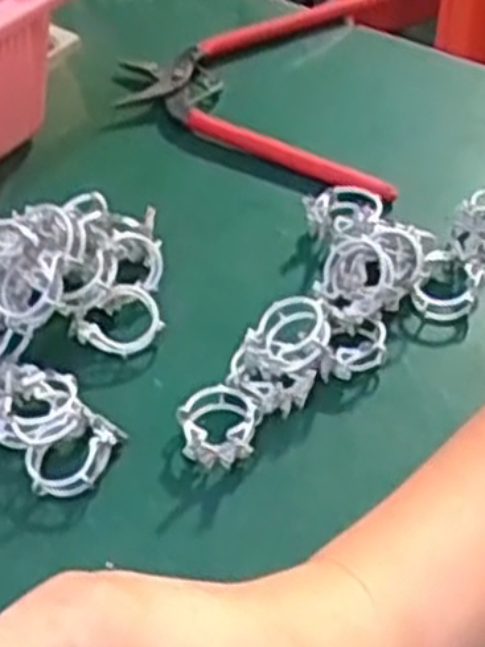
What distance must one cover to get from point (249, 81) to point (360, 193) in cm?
10.0

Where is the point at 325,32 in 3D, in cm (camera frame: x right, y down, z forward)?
(4.0, -13.7, 50.3)

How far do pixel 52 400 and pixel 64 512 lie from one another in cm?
3.9

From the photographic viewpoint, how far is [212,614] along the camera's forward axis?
8.02 inches

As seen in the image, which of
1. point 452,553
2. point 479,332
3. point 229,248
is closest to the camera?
point 452,553

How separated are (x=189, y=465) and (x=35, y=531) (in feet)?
0.175

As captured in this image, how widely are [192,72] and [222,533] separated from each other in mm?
239

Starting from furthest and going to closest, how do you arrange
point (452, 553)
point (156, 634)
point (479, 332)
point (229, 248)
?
point (229, 248) > point (479, 332) > point (452, 553) > point (156, 634)

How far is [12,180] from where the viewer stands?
447 millimetres

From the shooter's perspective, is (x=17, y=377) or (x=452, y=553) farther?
(x=17, y=377)

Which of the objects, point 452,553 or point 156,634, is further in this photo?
point 452,553

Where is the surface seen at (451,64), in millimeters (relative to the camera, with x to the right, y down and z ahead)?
(95, -117, 480)

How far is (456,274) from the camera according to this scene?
0.391m

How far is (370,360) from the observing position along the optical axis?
1.187ft

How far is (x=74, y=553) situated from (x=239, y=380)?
0.079 m

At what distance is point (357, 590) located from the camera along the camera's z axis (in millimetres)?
224

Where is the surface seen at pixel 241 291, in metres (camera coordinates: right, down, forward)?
(0.000, -0.012, 0.397)

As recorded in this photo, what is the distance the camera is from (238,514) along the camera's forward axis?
329 mm

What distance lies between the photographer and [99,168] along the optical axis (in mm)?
453

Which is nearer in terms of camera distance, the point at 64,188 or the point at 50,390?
the point at 50,390

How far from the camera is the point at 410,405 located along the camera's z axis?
1.161ft

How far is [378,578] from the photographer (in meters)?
0.226

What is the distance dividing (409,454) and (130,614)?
0.166m
